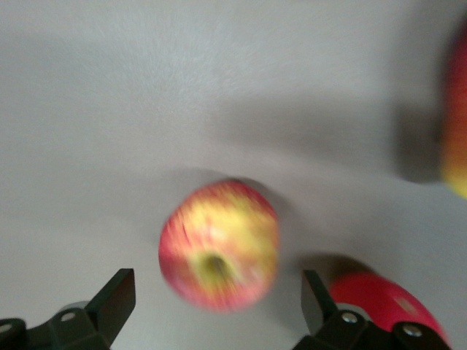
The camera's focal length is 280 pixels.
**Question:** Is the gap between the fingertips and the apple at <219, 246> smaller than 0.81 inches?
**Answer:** No.

